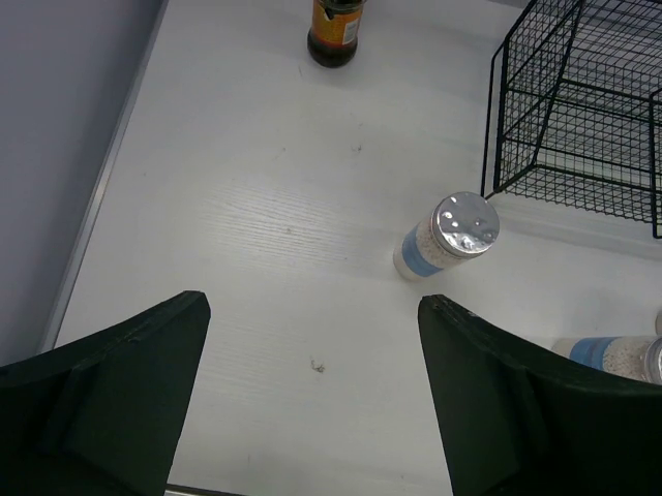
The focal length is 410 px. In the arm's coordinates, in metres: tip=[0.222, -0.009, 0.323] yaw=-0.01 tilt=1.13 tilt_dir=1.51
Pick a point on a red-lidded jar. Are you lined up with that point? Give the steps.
Red-lidded jar: at (335, 28)
Going straight down, the gripper lands at: (291, 338)
Offset right in the image ≈ 0.039 m
Offset up in the image ≈ 0.353 m
Image right, in the arm's axes = (cos(yaw), sin(yaw)) = (cos(-0.01), sin(-0.01)) = (1.000, -0.010)
Image up, in the arm's axes = (-sin(yaw), cos(yaw)) = (0.010, 1.000)
Move = offset right × image right + offset up × image up = 0.039 × (1.000, -0.010) + 0.353 × (0.010, 1.000) = (0.043, 0.353) m
New position = tip + move = (0.222, -0.009) + (0.043, 0.353) = (0.265, 0.344) m
Distance to move = √(0.043² + 0.353²) = 0.356 m
Lined up (within 0.02 m)? 0.356 ≥ 0.02, so no
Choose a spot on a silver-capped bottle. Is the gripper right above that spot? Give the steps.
Silver-capped bottle: at (446, 239)
Going straight down, the gripper lands at: (291, 338)
Offset right in the image ≈ 0.123 m
Offset up in the image ≈ 0.076 m
Image right, in the arm's axes = (cos(yaw), sin(yaw)) = (cos(-0.01), sin(-0.01)) = (1.000, -0.010)
Image up, in the arm's axes = (-sin(yaw), cos(yaw)) = (0.010, 1.000)
Move = offset right × image right + offset up × image up = 0.123 × (1.000, -0.010) + 0.076 × (0.010, 1.000) = (0.124, 0.075) m
New position = tip + move = (0.222, -0.009) + (0.124, 0.075) = (0.346, 0.066) m
Distance to move = √(0.124² + 0.075²) = 0.145 m
Lined up (within 0.02 m)? 0.145 ≥ 0.02, so no
